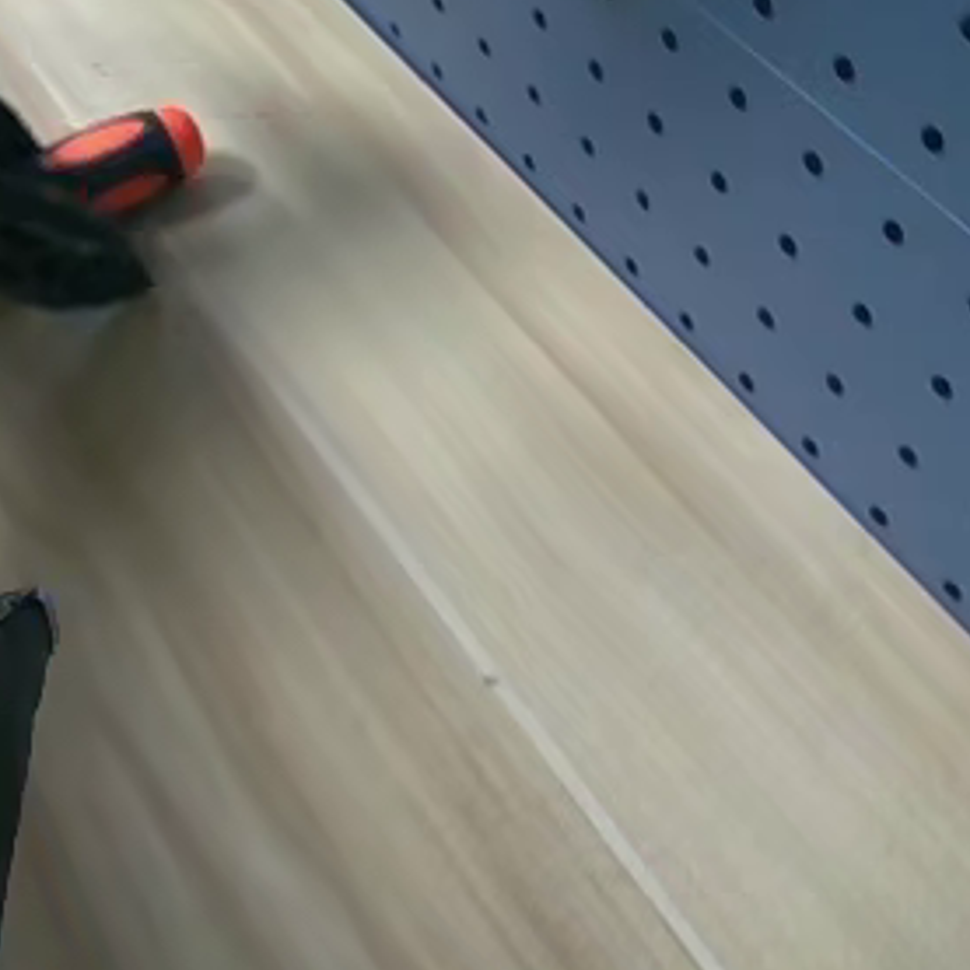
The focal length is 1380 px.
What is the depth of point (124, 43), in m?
0.435
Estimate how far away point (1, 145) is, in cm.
35.3
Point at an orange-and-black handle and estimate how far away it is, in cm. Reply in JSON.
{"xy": [117, 162], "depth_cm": 38.5}
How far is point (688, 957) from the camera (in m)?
0.266
